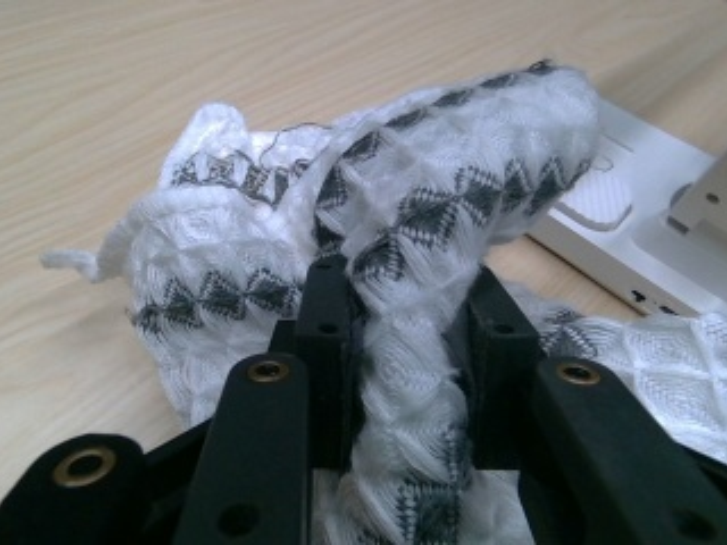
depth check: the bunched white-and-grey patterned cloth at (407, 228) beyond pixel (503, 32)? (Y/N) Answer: N
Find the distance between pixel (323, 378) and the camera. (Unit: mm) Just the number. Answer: 75
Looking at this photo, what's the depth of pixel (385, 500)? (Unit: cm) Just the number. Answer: 7.4
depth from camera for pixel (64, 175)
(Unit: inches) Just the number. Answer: 8.0
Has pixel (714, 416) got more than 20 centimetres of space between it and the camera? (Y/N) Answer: N
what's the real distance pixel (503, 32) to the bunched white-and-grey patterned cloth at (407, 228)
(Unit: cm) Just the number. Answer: 32.5
